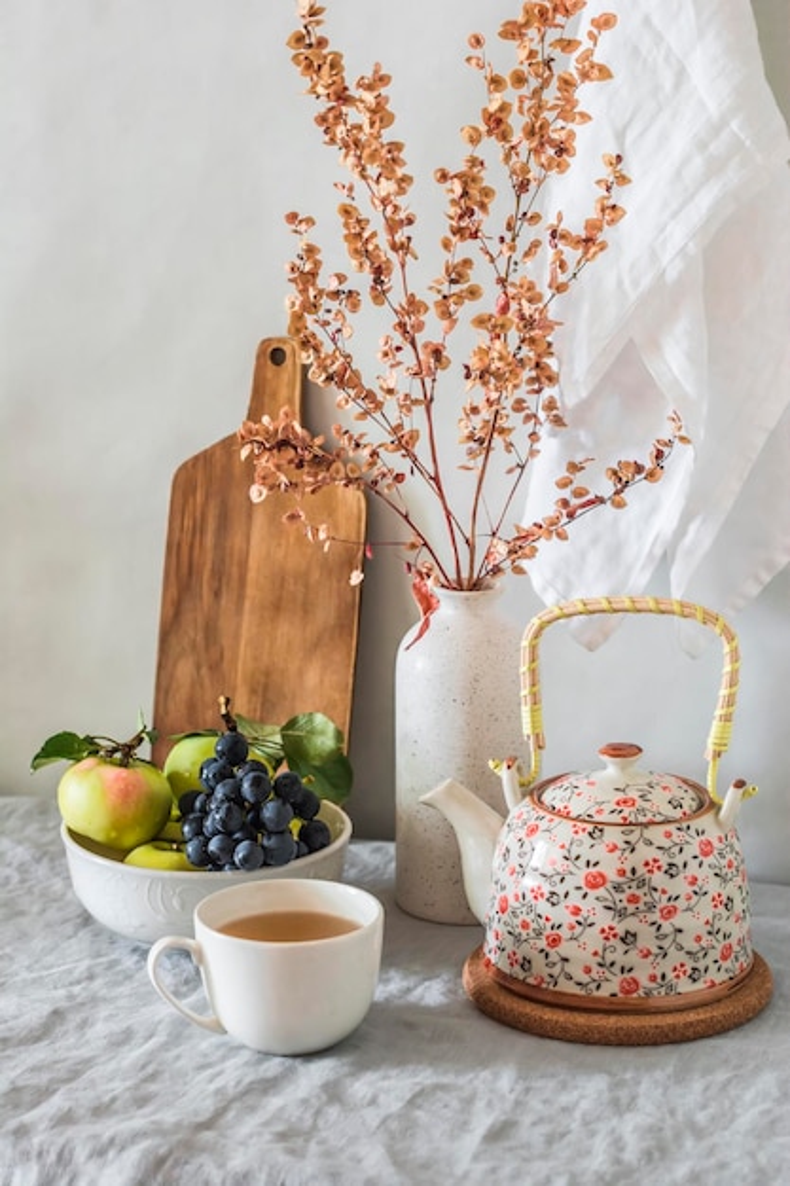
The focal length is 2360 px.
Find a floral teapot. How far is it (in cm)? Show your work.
Pixel: (609, 862)
Endpoints: (586, 601), (624, 1010)
Size in the image = sqrt((624 - 586)**2 + (1010 - 601)**2) = 411 px
Physical size ~ 20.9 cm
Distance = focal length * physical size / size in the image = 2360 * 20.9 / 411 = 120.0 cm
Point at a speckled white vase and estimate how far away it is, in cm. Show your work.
Pixel: (451, 739)
Endpoints: (421, 917), (478, 592)
Size in the image = sqrt((478 - 421)**2 + (917 - 592)**2) = 330 px
Physical size ~ 18.9 cm
Distance = focal length * physical size / size in the image = 2360 * 18.9 / 330 = 135.2 cm
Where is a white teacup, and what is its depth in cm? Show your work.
Pixel: (283, 967)
Endpoints: (150, 976), (379, 952)
Size in the image = sqrt((379 - 150)**2 + (976 - 952)**2) = 230 px
Physical size ~ 11.4 cm
Distance = focal length * physical size / size in the image = 2360 * 11.4 / 230 = 117.0 cm
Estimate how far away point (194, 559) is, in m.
1.523
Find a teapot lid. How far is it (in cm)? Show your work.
Pixel: (622, 792)
Endpoints: (535, 790), (707, 796)
Size in the image = sqrt((707 - 535)**2 + (796 - 790)**2) = 172 px
Physical size ~ 8.9 cm
Distance = focal length * physical size / size in the image = 2360 * 8.9 / 172 = 122.1 cm
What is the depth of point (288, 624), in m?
1.499
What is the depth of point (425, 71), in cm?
143.2
